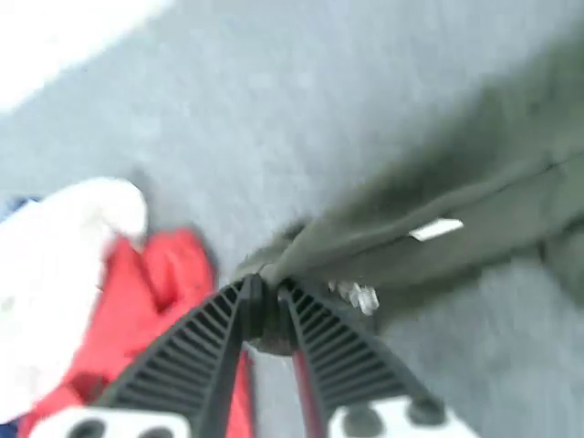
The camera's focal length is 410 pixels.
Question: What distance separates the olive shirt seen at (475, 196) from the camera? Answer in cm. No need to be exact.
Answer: about 26 centimetres

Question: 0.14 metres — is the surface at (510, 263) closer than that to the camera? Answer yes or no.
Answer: no

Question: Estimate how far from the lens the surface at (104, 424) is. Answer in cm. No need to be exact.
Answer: about 7 centimetres

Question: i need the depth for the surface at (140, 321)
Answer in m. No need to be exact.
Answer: about 0.30 metres

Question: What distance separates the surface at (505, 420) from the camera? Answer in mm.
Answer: about 275 millimetres

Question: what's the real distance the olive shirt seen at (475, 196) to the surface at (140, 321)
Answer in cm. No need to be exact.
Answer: about 24 centimetres

